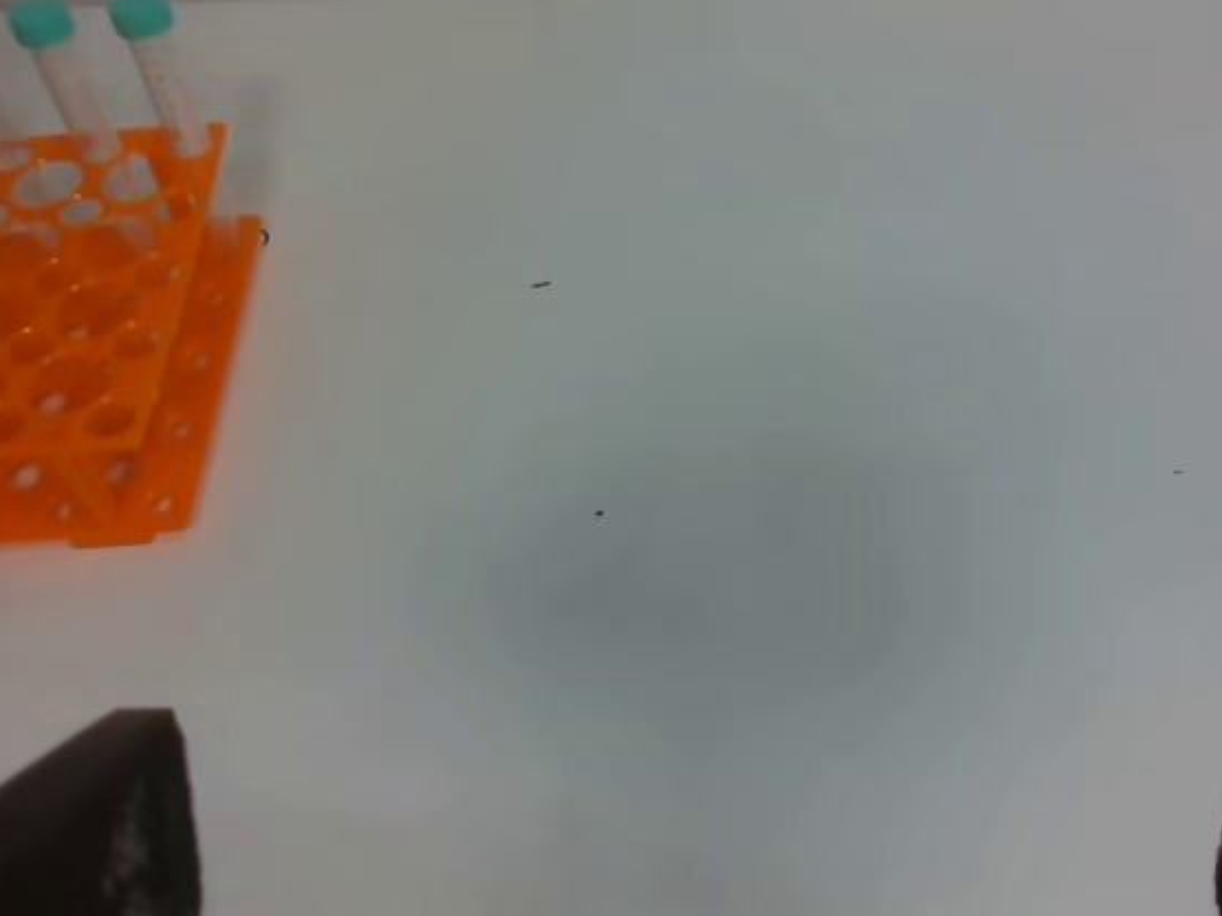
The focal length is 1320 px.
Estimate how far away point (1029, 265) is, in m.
0.544
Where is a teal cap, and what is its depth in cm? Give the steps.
Pixel: (142, 12)
Edge pixels: (110, 18), (170, 6)
Apparent size = √((170 - 110)² + (18 - 6)²) = 61 px
Real size ≈ 2.2 cm
Depth = focal length · real size / apparent size = 1320 · 2.2 / 61 = 47.6 cm
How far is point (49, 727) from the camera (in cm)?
42.4
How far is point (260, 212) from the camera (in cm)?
59.3
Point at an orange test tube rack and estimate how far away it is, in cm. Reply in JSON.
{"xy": [102, 298], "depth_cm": 48.7}
